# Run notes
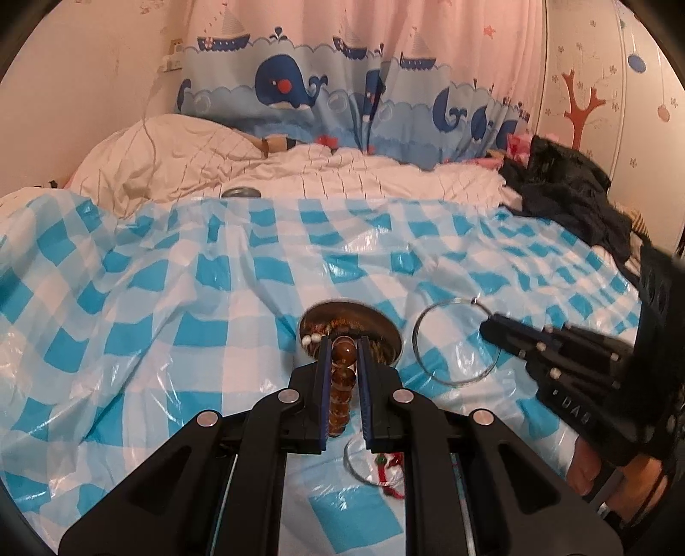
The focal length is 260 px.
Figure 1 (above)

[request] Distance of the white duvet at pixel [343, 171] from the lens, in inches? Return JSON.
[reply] {"estimate_in": 29.3}
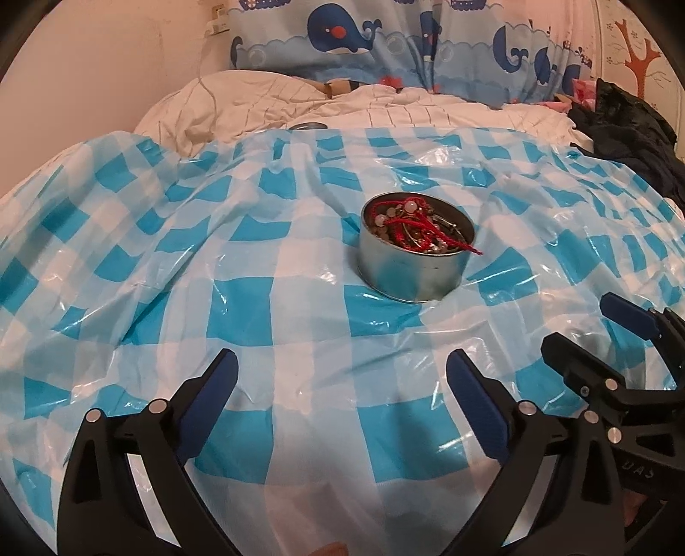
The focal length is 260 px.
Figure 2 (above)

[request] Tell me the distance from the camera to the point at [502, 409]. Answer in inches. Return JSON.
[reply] {"estimate_in": 2.6}
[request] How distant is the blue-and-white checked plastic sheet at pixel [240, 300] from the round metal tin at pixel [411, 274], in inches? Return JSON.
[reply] {"estimate_in": 5.2}
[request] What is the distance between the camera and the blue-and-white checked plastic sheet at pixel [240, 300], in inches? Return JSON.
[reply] {"estimate_in": 7.8}
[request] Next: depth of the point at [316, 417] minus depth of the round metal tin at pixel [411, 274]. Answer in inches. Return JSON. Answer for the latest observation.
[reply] {"estimate_in": -1.7}
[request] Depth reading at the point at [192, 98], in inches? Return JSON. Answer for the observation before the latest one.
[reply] {"estimate_in": 27.0}
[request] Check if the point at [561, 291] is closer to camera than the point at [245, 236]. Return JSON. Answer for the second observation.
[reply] {"estimate": true}
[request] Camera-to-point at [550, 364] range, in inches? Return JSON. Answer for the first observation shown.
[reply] {"estimate_in": 4.3}
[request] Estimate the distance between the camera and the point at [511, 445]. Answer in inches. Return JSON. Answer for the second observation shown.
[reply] {"estimate_in": 2.2}
